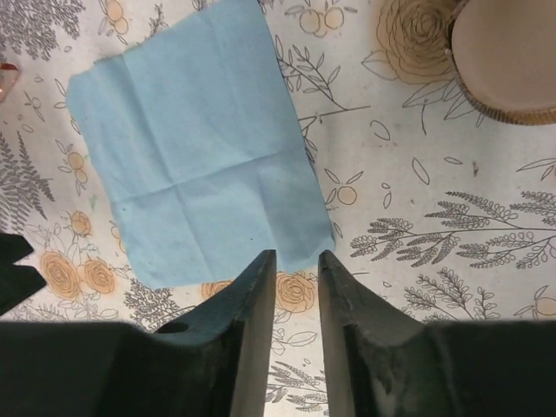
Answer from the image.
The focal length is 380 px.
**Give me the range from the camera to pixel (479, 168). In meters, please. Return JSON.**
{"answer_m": 0.149}

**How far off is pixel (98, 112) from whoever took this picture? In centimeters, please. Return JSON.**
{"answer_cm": 22.0}

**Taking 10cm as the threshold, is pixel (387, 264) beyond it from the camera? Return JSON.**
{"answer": true}

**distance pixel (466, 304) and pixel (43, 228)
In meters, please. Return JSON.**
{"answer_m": 0.277}

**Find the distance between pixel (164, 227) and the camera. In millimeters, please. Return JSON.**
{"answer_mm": 228}

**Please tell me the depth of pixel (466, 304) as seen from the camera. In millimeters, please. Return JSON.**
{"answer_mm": 169}

